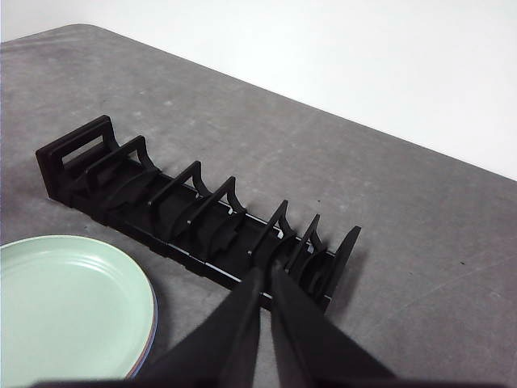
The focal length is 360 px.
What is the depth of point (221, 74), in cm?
86.9
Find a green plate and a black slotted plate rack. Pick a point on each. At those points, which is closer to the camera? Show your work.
Green plate: at (79, 302), depth ≈ 39.1 cm
Black slotted plate rack: at (227, 238), depth ≈ 47.7 cm
Compare the depths: 39.1 < 47.7
Closer: green plate
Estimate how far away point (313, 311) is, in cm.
9.0
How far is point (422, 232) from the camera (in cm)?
56.5
